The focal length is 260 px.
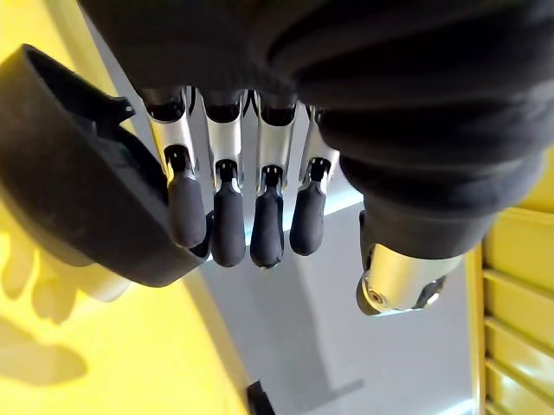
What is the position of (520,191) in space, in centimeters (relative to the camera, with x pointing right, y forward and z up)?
(6.0, 6.5, 0.6)

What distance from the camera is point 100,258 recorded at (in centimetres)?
13.6

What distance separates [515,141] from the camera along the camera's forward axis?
51 mm

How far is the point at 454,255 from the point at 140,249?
0.488 feet

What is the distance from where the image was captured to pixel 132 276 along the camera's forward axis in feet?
0.482

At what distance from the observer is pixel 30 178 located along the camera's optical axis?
0.116m

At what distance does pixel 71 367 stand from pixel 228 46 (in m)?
0.154

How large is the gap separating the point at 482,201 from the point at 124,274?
0.532ft

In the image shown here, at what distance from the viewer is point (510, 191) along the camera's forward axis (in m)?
0.063

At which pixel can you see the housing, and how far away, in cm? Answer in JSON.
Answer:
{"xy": [78, 190], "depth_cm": 12.3}

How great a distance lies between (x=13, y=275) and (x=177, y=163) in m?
0.084

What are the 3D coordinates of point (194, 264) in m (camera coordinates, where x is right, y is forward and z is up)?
(-0.056, 0.167, -0.031)

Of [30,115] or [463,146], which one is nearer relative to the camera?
[463,146]

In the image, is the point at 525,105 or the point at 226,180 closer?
the point at 525,105

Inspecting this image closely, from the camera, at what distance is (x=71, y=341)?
0.129 meters

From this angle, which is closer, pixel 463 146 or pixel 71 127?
pixel 463 146

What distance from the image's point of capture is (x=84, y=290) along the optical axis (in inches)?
5.98

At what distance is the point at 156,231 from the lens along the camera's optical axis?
14.2cm
